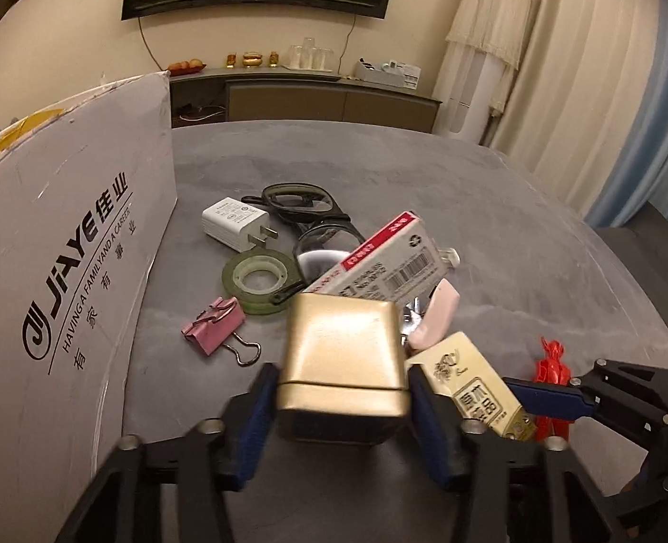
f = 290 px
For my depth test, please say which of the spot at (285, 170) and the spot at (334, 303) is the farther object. spot at (285, 170)
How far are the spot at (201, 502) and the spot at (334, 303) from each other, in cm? 8.8
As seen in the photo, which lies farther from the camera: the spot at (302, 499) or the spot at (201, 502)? spot at (302, 499)
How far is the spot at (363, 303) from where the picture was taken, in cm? 11.9
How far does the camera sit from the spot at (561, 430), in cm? 11.5
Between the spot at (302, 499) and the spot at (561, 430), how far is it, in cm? 15.2
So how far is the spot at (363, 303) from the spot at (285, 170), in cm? 22.9
